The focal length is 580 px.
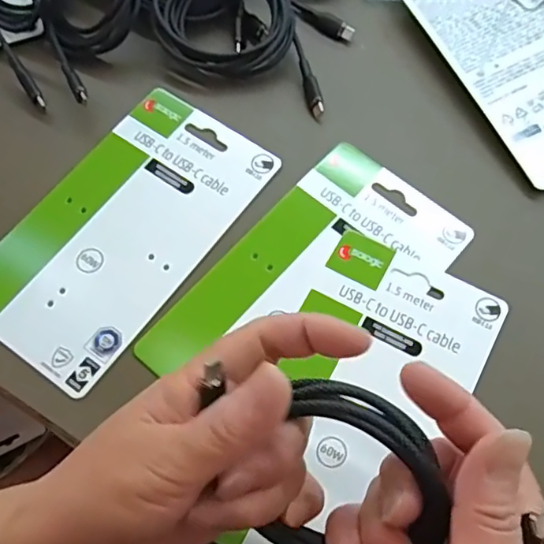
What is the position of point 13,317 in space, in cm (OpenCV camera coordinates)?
(-14.0, 2.5, 31.8)

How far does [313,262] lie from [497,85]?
0.535 ft

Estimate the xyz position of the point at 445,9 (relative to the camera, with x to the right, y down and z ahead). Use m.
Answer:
(0.113, -0.171, 0.382)

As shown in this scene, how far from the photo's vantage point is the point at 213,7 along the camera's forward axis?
1.291 ft

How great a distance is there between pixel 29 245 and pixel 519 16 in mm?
334

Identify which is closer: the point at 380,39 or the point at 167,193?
the point at 167,193

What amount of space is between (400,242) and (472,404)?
141 millimetres

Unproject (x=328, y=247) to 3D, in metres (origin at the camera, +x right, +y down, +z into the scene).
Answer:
(0.032, -0.014, 0.330)

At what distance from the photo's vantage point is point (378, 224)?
0.336 metres

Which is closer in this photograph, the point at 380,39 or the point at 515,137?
the point at 515,137

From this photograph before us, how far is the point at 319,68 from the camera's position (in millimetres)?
377

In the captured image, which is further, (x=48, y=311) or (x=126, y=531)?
(x=48, y=311)

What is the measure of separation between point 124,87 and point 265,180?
4.99 inches

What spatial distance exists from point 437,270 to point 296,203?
0.091m

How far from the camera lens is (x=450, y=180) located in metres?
0.345

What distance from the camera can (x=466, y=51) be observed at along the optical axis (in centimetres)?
37.0

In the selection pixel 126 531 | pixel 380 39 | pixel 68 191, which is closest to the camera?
pixel 126 531

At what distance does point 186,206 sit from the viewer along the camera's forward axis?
0.344 m

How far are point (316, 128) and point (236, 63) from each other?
6.4cm

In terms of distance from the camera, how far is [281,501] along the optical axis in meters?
0.212

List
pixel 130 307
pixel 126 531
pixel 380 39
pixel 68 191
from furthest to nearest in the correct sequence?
1. pixel 380 39
2. pixel 68 191
3. pixel 130 307
4. pixel 126 531

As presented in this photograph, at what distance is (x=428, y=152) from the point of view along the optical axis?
0.351 m

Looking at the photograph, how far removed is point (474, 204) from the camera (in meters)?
0.339
